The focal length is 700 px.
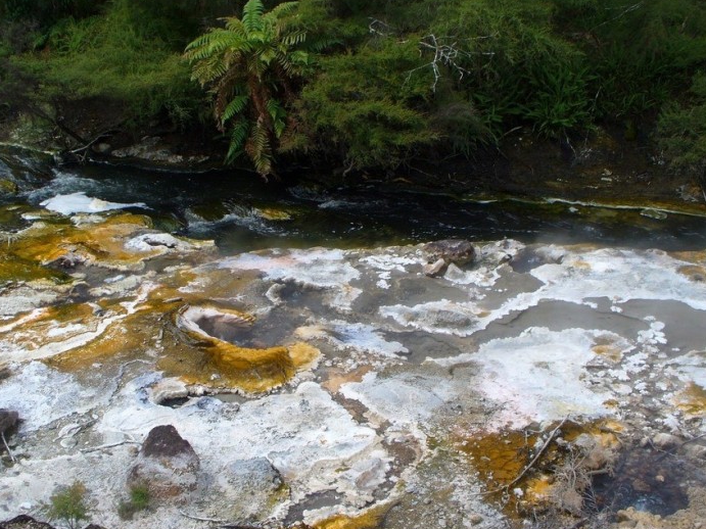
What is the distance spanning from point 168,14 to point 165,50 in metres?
0.88

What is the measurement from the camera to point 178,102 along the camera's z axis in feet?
39.0

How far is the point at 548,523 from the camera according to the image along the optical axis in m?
4.61

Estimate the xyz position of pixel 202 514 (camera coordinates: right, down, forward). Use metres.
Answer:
(-1.02, 1.69, 4.73)

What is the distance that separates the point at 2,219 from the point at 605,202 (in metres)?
9.02

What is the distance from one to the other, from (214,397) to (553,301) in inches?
146

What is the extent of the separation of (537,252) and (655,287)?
145cm

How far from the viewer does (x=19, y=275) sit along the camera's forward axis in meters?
8.12

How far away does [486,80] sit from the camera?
442 inches

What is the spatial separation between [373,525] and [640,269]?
492cm

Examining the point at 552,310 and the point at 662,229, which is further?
the point at 662,229

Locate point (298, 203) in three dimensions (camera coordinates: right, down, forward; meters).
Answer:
(-0.86, -0.96, 11.14)

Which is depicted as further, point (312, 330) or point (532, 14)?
point (532, 14)

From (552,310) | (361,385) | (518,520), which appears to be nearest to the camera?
(518,520)

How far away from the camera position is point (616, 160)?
37.9 feet

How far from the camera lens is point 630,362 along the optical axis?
6377mm

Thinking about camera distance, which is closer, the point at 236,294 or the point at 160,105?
the point at 236,294

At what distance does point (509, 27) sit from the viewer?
33.1ft

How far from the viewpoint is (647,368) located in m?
6.29

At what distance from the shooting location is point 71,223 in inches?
394

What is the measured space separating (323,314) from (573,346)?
248 centimetres

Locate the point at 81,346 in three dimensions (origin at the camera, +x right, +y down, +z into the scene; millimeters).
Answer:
(-2554, 773, 6550)

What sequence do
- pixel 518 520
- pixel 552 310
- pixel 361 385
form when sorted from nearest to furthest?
pixel 518 520
pixel 361 385
pixel 552 310
